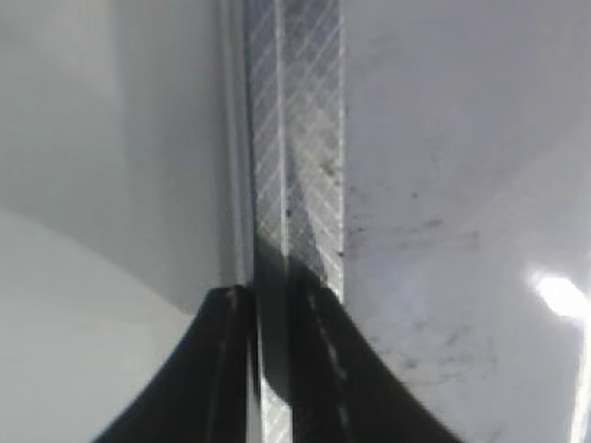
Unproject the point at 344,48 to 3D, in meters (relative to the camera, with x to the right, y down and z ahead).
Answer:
(0.007, -0.025, 0.102)

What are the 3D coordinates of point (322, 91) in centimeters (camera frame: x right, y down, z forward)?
(0.4, -1.9, 10.4)

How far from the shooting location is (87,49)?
0.100 meters

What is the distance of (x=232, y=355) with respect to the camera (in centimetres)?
9.6

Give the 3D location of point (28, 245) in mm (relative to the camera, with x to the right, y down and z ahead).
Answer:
(-42, 4, 110)

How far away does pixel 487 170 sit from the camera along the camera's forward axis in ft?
0.393

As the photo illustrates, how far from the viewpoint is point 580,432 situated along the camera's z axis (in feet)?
0.519

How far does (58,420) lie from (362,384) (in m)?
0.063

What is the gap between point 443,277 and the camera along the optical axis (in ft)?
0.417

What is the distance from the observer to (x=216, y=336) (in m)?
0.099

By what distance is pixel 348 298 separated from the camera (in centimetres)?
12.3

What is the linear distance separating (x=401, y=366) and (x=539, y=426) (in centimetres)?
3.9

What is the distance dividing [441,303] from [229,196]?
43mm

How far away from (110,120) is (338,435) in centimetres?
5.7

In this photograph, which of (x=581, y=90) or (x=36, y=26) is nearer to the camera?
(x=36, y=26)

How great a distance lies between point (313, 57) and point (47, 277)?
0.055m

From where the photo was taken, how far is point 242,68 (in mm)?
102

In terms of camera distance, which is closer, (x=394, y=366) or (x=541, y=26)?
(x=541, y=26)

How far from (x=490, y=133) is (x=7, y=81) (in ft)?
0.246

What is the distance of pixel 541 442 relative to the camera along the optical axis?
6.13 inches
